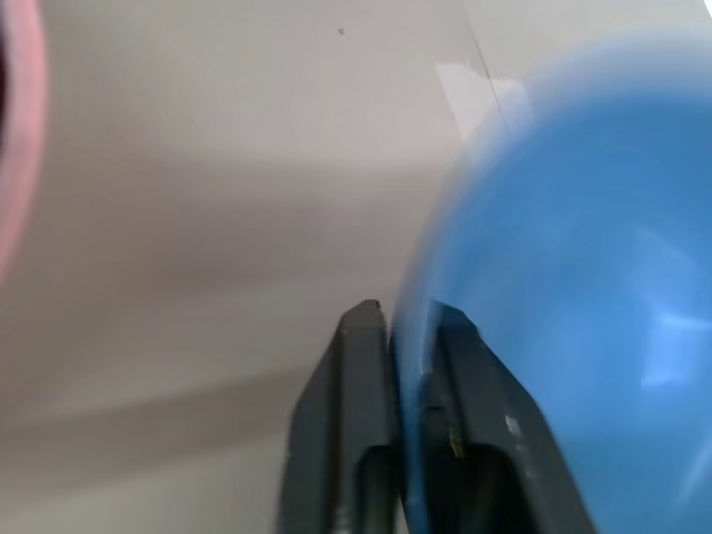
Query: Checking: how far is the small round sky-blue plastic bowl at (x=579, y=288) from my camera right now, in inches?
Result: 5.0 inches
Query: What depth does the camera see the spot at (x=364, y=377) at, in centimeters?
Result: 6.6 centimeters
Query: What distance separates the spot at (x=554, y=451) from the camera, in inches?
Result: 2.4 inches
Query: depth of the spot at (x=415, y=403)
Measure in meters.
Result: 0.067 meters
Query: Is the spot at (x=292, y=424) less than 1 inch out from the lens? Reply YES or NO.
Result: NO
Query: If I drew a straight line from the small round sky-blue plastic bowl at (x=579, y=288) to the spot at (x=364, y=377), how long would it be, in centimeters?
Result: 8.9 centimeters
